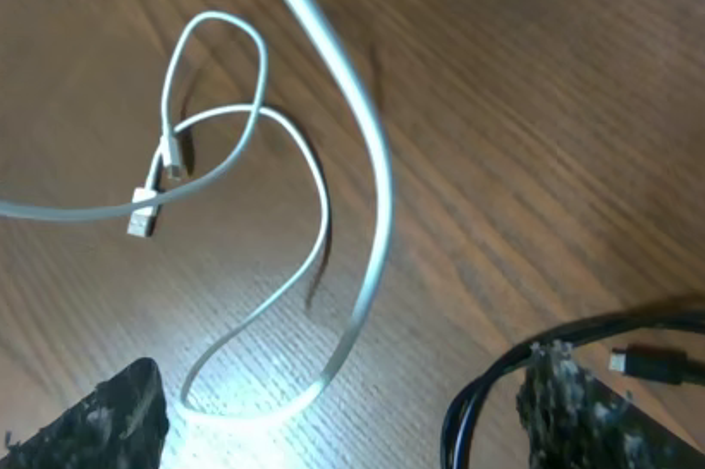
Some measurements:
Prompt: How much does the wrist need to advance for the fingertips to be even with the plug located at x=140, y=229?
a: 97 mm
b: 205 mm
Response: b

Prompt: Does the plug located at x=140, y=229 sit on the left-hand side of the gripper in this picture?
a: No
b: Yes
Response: b

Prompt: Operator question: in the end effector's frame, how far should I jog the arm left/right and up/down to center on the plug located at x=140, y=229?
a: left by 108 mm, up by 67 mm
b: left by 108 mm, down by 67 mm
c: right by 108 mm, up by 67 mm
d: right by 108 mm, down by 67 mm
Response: b

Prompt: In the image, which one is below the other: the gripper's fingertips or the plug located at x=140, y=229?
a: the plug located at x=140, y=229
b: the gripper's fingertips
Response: b

